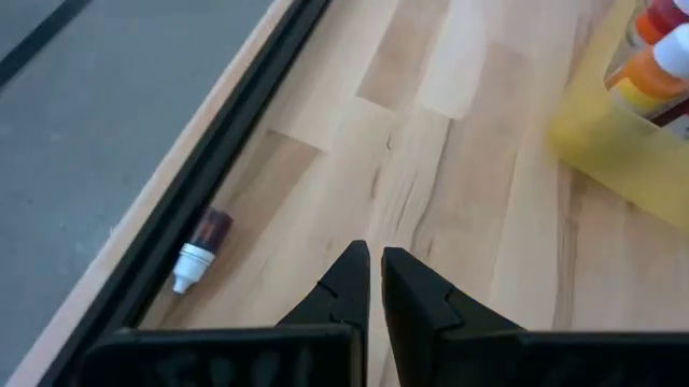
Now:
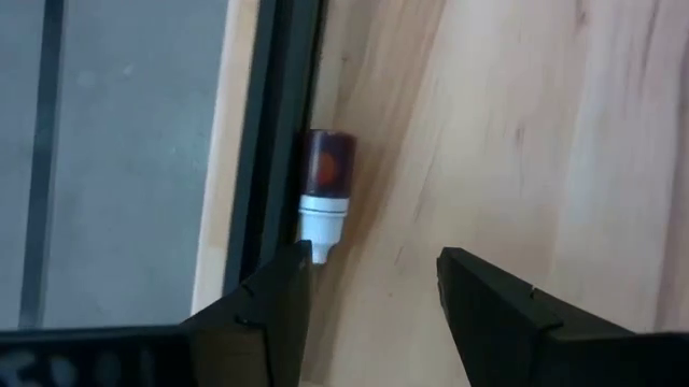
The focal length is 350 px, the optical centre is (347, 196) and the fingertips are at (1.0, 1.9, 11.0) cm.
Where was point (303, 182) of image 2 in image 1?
[188, 237]
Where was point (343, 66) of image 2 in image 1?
[241, 179]
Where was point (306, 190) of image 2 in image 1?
[190, 241]
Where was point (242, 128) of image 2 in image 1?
[164, 193]
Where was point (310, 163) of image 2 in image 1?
[199, 225]
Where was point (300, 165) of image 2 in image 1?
[190, 228]
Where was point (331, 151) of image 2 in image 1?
[215, 222]
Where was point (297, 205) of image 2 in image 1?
[179, 250]
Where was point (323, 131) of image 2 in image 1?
[214, 208]
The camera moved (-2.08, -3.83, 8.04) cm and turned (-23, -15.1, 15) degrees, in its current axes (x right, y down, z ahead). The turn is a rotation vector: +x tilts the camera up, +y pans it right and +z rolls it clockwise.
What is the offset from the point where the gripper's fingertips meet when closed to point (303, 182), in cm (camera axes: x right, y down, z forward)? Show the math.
Match in image 1: (188, 237)
Lens distortion: small
Corrected for the turn = (188, 237) rotated by (23, 15.1, -15) degrees = (285, 123)
Parallax in y = 123 - 182 = -59 px
Pixels from centre = 123 - 196 = -73 px
Depth = (focal length · move down - pixels from centre · move ahead) / parallax = (350 · (-3.83) - (-73) · 8.04) / (-59) = (-1340.5 - (-586.92)) / (-59) = -753.58 / (-59) = 12.8 cm
Right of the camera = (x - centre x) · depth / focal length = (303 - 347) · 12.8 / 350 = -1.6 cm
Down from the camera = (y - centre y) · depth / focal length = (182 - 196) · 12.8 / 350 = -0.5 cm
Offset = (right, down, depth) - fingertips = (-1.6, -0.5, 12.8) - (1.0, 1.9, 11.0) = (-2.6, -2.4, 1.8) cm
Between the fingers? no
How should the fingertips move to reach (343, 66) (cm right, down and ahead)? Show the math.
Match in image 1: (241, 179)
Lens distortion: small
Corrected for the turn = (241, 179) rotated by (23, 15.1, -15) degrees = (311, 51)
Parallax in x = 311 - 343 = -32 px
Pixels from centre = 311 - 347 = -36 px
Depth = (focal length · move right - pixels from centre · move ahead) / parallax = (350 · (-2.08) - (-36) · 8.04) / (-32) = (-728 - (-289.44)) / (-32) = -438.56 / (-32) = 13.7 cm
Right of the camera = (x - centre x) · depth / focal length = (343 - 347) · 13.7 / 350 = -0.2 cm
Down from the camera = (y - centre y) · depth / focal length = (66 - 196) · 13.7 / 350 = -5.1 cm
Offset = (right, down, depth) - fingertips = (-0.2, -5.1, 13.7) - (1.0, 1.9, 11.0) = (-1.2, -7.0, 2.7) cm
Between the fingers? no
